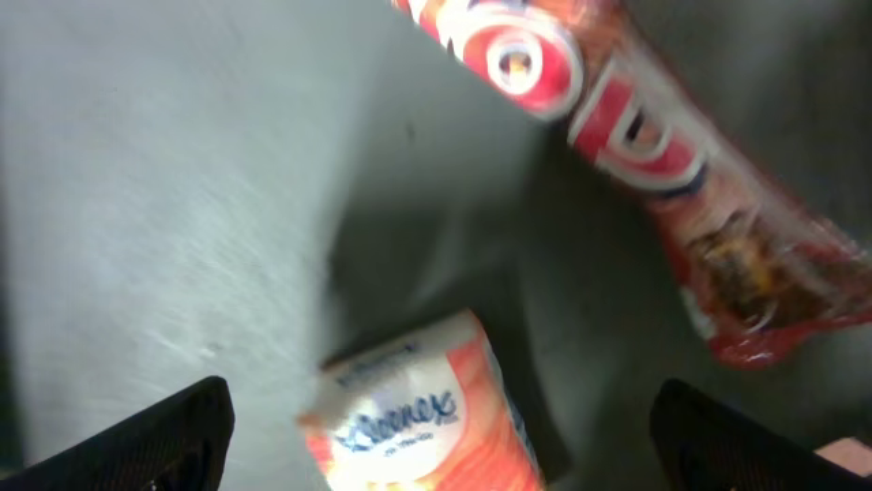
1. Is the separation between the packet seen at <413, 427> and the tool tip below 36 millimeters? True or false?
true
